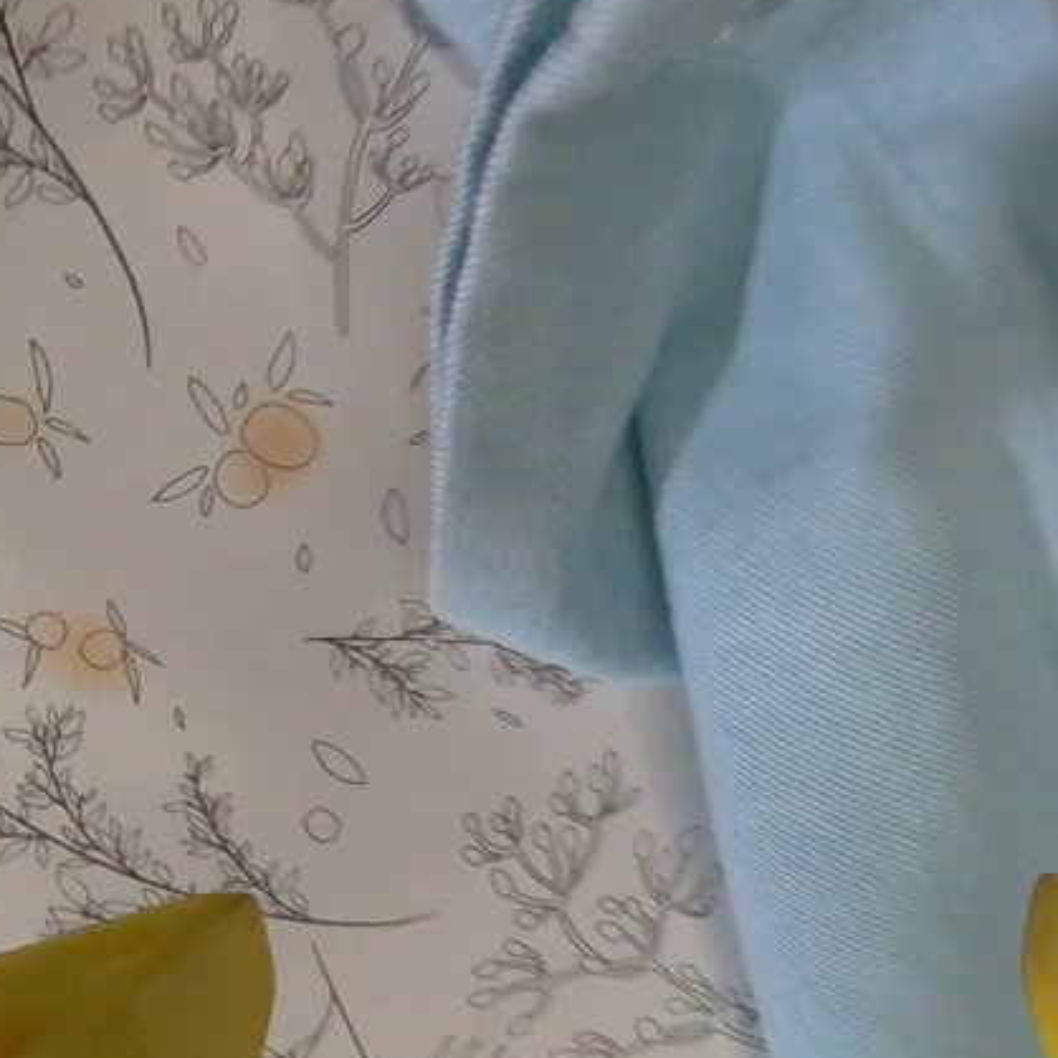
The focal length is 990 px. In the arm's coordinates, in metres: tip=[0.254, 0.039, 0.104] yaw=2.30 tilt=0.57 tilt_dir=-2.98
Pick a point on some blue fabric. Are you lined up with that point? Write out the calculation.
Blue fabric: pixel (925, 330)
Going straight down, the gripper lands at: (473, 769)
Error right in the picture ≈ 0.065 m
Error up in the picture ≈ 0.073 m
Picture right, in the arm's axes = (cos(yaw), sin(yaw)) = (cos(2.30), sin(2.30)) = (-0.666, 0.746)
Picture up, in the arm's axes = (-sin(yaw), cos(yaw)) = (-0.746, -0.666)
Move = error right · picture right + error up · picture up = 0.065 · (-0.666, 0.746) + 0.073 · (-0.746, -0.666) = (-0.098, 0.000) m
New position = tip + move = (0.254, 0.039) + (-0.098, 0.000) = (0.156, 0.039) m
Distance to move = √((-0.098)² + 0.000²) = 0.098 m
Lined up (within 0.02 m)? 0.098 ≥ 0.02, so no
